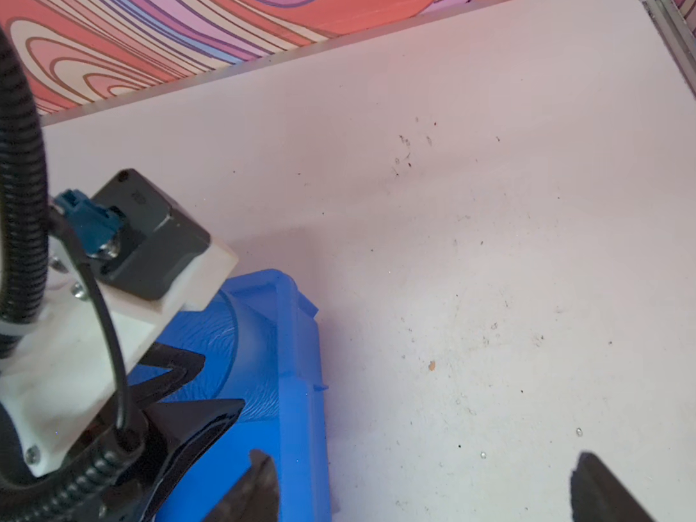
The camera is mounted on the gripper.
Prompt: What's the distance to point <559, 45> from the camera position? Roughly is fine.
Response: roughly 44cm

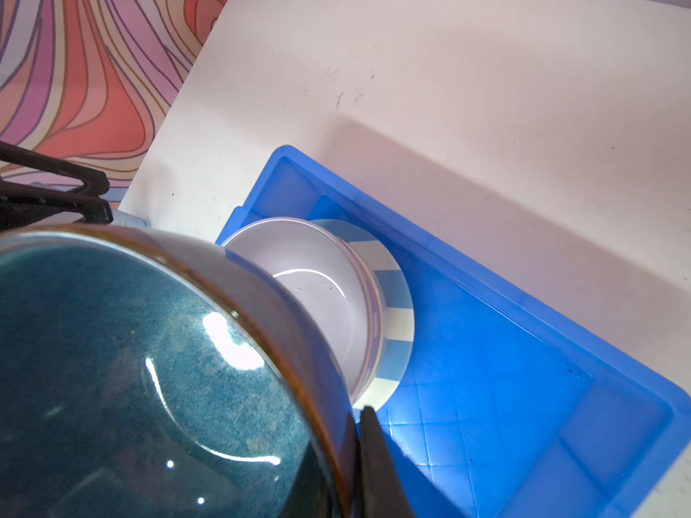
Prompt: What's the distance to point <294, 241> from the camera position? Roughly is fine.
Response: roughly 24cm

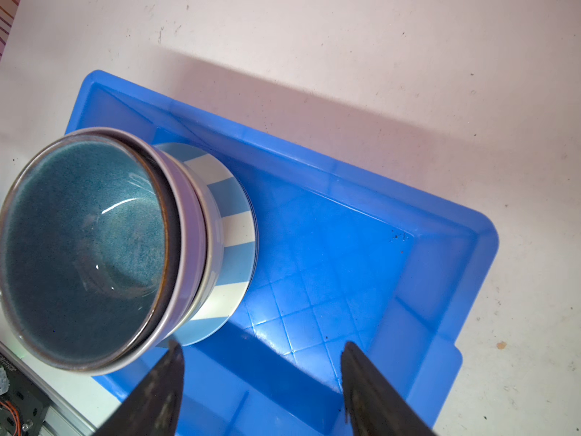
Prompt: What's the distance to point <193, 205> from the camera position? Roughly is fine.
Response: roughly 16cm

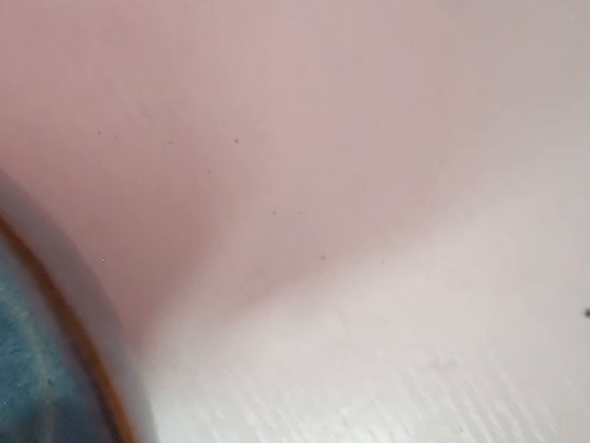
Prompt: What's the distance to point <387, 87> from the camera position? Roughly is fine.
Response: roughly 13cm

